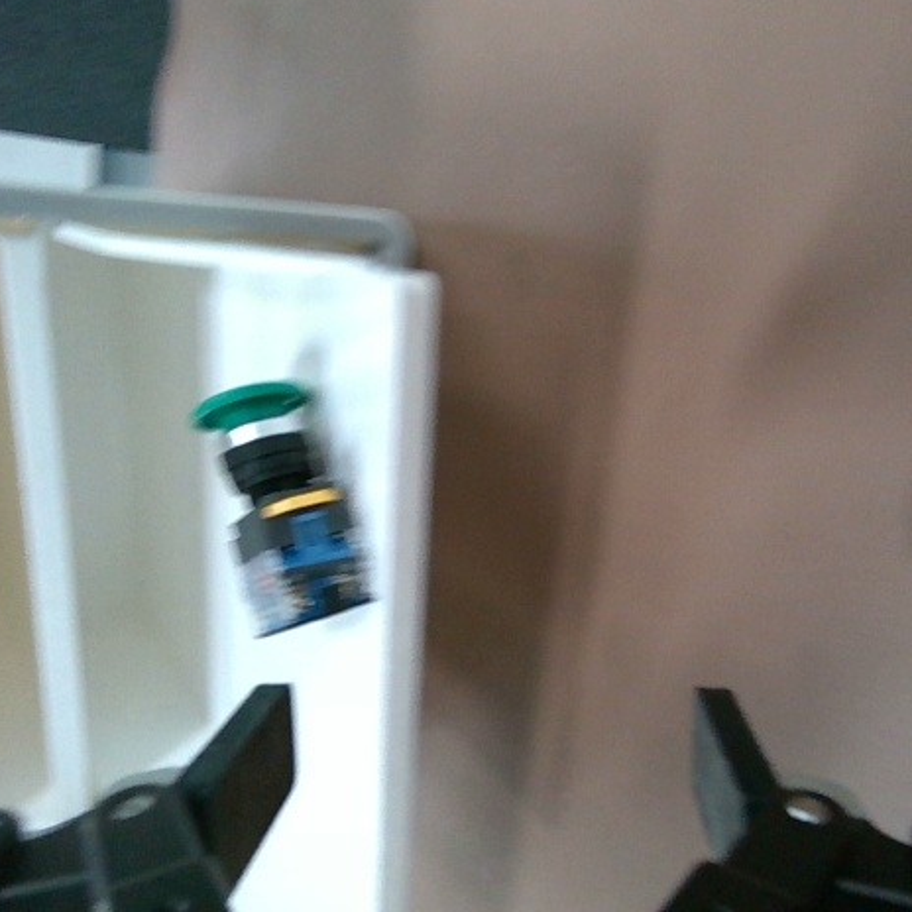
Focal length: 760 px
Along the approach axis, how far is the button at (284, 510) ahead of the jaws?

9.1 cm more.

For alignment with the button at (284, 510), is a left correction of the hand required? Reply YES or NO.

YES

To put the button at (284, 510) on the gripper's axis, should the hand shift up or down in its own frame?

The gripper should go up.

